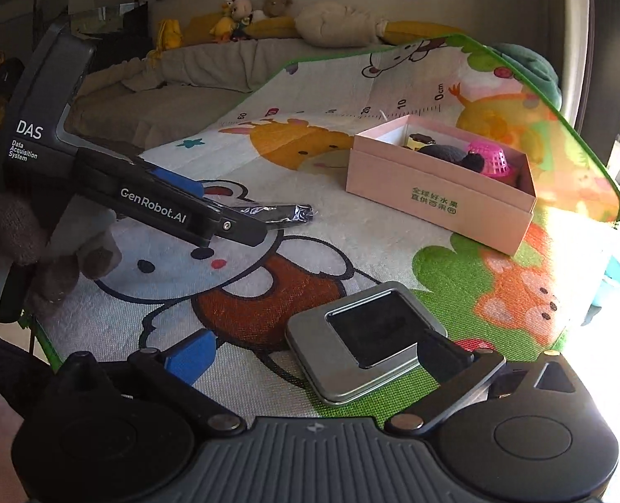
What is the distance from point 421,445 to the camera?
0.153 ft

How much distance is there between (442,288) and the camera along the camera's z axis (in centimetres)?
23.2

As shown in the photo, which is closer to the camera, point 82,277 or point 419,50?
point 82,277

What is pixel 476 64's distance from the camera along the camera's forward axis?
51.2 centimetres

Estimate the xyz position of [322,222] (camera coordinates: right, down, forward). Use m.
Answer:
(0.012, -0.028, 0.298)

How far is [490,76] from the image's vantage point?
48.2 cm

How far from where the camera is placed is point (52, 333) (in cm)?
16.7

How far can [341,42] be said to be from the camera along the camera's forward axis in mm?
1071

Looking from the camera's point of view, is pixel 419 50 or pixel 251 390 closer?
pixel 251 390

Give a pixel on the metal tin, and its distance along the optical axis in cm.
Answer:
(365, 343), 17.4 cm

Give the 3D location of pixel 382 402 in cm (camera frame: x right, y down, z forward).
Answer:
(4.0, 8.4, 15.4)

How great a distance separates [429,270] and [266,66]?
4.845 feet

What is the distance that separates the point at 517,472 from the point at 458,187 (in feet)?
0.905

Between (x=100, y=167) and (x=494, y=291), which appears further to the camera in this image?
(x=494, y=291)

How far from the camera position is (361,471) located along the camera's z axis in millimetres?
41

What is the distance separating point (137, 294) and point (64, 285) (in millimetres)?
62

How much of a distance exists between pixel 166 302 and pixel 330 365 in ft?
0.408

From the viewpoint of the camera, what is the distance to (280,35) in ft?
4.105
